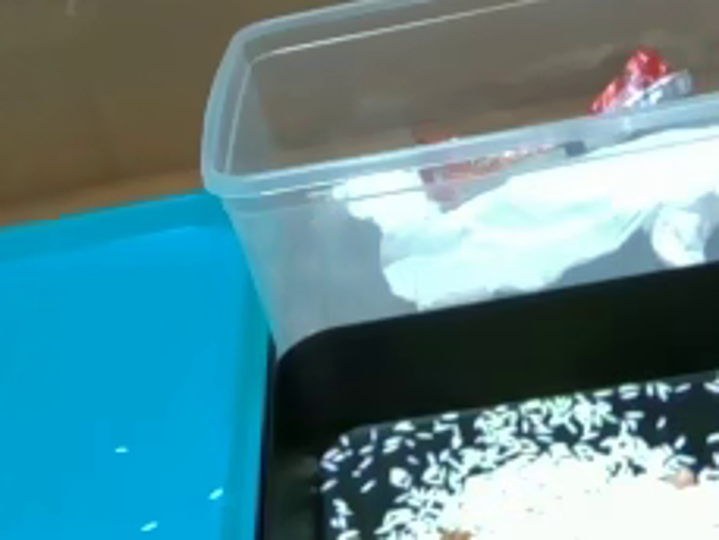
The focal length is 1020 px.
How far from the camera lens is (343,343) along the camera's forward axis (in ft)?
1.248

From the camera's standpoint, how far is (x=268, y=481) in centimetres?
35.4

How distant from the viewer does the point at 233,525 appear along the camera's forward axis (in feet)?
1.182

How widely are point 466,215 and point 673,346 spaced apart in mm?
88

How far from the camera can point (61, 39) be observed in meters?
0.596

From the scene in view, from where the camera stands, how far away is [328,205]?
0.362m

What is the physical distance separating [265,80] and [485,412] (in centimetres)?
21.4

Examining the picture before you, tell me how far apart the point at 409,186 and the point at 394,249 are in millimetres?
28

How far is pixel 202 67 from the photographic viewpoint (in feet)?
1.995

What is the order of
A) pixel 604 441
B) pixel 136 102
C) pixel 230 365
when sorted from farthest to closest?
pixel 136 102 → pixel 230 365 → pixel 604 441

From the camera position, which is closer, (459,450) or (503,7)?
(459,450)

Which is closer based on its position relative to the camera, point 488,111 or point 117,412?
point 117,412

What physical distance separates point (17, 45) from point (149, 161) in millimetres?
110

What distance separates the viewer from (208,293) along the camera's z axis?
1.626 ft

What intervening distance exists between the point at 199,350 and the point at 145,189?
0.684 ft

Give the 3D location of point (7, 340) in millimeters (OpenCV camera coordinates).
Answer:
(-173, 35, 490)

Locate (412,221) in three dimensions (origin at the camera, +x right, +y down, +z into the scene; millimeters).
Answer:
(18, -18, 374)

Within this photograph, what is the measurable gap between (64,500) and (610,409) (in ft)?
0.670

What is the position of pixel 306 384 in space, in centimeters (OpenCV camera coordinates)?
(-2.1, 4.2, 38.6)

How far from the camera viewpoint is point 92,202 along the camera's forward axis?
635mm

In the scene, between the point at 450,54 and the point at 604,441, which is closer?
the point at 604,441

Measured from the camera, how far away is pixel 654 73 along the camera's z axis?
510 millimetres

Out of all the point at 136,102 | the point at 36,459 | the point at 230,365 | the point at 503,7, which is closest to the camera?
the point at 36,459
